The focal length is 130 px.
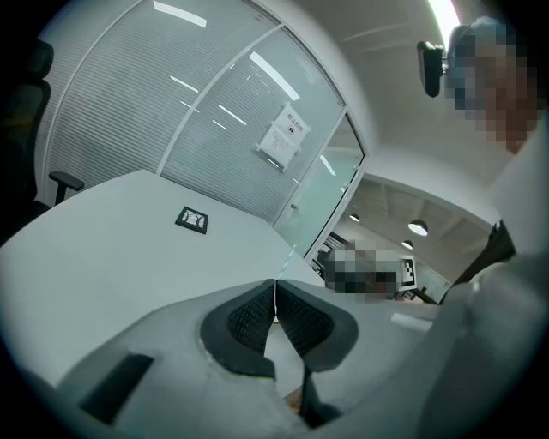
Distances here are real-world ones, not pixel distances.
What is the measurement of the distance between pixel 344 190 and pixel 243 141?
167.0 cm

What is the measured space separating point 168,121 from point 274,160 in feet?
2.682

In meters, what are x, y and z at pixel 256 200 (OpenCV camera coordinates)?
(-0.160, -0.150, 1.118)

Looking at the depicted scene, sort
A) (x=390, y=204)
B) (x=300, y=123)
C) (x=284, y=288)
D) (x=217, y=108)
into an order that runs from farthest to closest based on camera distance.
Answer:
(x=390, y=204) > (x=300, y=123) > (x=217, y=108) > (x=284, y=288)

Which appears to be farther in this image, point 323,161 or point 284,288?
point 323,161

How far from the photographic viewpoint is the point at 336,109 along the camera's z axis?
1.089 metres

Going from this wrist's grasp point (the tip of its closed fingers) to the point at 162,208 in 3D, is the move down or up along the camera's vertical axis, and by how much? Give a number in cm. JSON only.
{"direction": "up", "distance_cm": 8.5}

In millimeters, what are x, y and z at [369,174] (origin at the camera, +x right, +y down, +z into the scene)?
(1548, -700, 1781)

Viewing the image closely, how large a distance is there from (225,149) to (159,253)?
81.1 centimetres

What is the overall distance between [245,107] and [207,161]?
0.475 m

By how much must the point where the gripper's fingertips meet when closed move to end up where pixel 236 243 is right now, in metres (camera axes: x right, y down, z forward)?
(-0.158, 0.052, 0.384)

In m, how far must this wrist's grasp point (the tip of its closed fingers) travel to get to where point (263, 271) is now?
0.346

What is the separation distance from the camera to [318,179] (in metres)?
1.936

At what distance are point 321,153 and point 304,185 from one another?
0.391 m

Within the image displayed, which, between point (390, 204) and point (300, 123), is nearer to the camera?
point (300, 123)

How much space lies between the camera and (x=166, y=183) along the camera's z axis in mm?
624

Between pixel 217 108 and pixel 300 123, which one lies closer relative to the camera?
pixel 217 108

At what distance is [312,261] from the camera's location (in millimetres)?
2132

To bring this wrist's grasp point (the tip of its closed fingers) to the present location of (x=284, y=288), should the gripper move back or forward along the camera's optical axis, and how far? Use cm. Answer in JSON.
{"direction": "back", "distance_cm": 1.9}

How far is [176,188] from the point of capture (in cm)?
64.2

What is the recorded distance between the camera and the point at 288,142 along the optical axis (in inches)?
39.84

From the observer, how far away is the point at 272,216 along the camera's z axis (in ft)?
4.235

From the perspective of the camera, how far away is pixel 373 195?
163.44 inches

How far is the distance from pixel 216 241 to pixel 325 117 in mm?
1466

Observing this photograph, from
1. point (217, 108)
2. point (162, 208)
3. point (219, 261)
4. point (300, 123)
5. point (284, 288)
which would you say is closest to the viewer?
point (284, 288)

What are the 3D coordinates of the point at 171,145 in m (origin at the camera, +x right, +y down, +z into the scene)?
(-0.642, -0.452, 0.624)

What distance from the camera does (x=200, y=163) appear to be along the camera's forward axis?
2.543 feet
